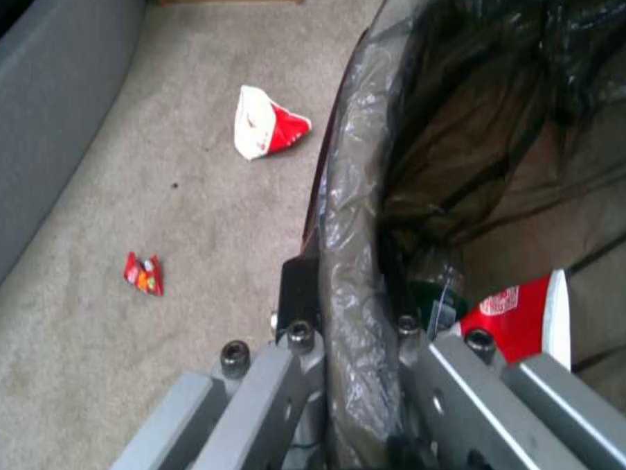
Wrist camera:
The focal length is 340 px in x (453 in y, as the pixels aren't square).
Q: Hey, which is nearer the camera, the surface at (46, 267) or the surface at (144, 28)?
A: The surface at (46, 267)
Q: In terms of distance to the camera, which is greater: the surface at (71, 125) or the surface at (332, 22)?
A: The surface at (332, 22)
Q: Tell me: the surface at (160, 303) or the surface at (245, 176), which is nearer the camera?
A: The surface at (160, 303)
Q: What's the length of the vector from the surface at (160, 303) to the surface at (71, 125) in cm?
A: 33.8 centimetres
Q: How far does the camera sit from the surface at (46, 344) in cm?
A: 52.5 centimetres
